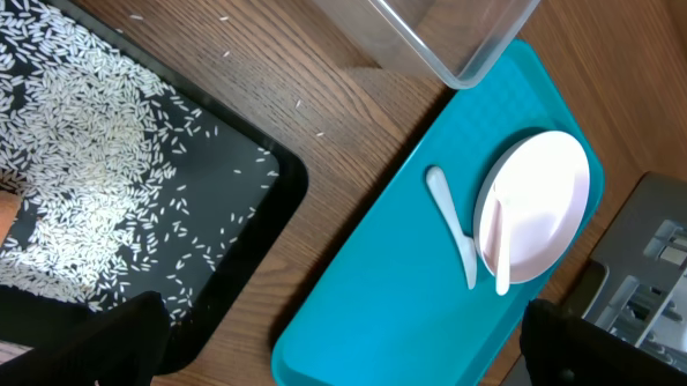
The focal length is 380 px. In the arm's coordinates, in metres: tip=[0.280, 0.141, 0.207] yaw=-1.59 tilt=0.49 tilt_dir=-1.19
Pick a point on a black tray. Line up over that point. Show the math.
Black tray: at (24, 318)
Where the gripper would land: (216, 153)
Gap right in the picture ≈ -0.127 m
Gap up in the picture ≈ -0.092 m
Picture right, in the arm's axes = (cos(yaw), sin(yaw)) = (cos(-1.59), sin(-1.59)) = (-0.019, -1.000)
Picture up, in the arm's axes = (-sin(yaw), cos(yaw)) = (1.000, -0.019)
Move = gap right × picture right + gap up × picture up = -0.127 × (-0.019, -1.000) + (-0.092) × (1.000, -0.019) = (-0.090, 0.129) m
Goal = tip + move = (0.280, 0.141) + (-0.090, 0.129) = (0.190, 0.270) m
Distance to move = √((-0.090)² + 0.129²) = 0.157 m
Lined up before the move (within 0.02 m)? 0.157 ≥ 0.02, so no
